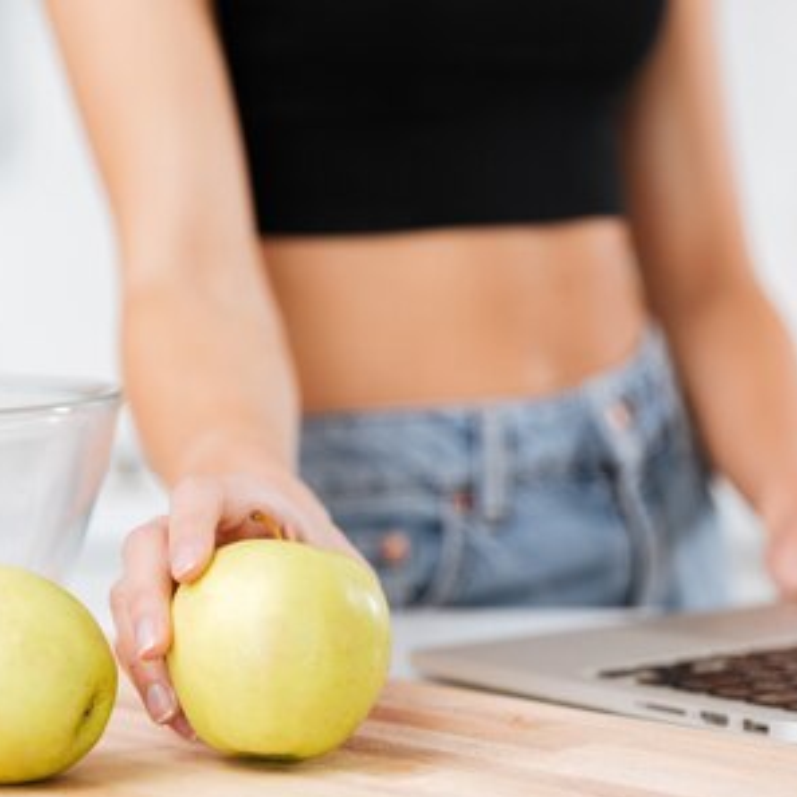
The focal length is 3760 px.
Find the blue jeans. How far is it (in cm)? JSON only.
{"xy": [532, 495], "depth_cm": 201.8}
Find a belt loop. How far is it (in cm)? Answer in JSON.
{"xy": [492, 468], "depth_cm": 200.8}
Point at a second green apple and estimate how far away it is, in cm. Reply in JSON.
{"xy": [280, 648], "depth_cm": 137.6}
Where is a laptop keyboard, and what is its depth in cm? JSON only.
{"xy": [747, 674], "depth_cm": 154.8}
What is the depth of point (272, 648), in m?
1.376
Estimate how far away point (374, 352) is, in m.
2.012
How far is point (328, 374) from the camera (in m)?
2.021
